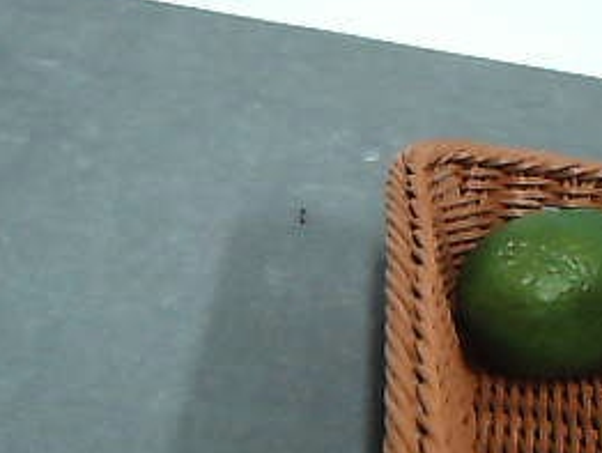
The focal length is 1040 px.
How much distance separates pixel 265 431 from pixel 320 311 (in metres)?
0.081

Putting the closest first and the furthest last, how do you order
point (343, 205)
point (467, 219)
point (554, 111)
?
point (467, 219) < point (343, 205) < point (554, 111)

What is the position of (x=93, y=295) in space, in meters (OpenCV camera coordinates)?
(-0.077, 0.026, 0.395)

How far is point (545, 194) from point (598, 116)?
274 mm

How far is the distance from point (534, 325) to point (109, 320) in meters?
0.153

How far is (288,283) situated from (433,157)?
0.260 ft

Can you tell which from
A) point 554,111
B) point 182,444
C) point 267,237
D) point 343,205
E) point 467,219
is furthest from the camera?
point 554,111

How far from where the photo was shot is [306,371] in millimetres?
368

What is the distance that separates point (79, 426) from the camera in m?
0.328

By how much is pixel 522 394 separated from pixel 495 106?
32.4 centimetres

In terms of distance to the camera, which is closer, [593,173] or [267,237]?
[593,173]

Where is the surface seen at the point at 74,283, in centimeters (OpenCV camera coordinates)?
(-8.5, 2.2, 40.2)

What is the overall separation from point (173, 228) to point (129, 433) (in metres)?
0.138

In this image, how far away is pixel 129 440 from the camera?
325 mm

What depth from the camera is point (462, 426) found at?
0.303m

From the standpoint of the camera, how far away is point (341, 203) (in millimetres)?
493

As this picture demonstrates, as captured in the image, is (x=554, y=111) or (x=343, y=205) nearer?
(x=343, y=205)

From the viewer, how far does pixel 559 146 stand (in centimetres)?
60.0

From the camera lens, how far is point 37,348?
14.26 inches

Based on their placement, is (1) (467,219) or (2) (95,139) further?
(2) (95,139)

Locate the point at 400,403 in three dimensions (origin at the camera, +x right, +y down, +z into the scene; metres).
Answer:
(0.024, 0.043, 0.251)

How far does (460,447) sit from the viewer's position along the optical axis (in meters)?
0.280

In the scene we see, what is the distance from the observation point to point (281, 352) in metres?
0.376
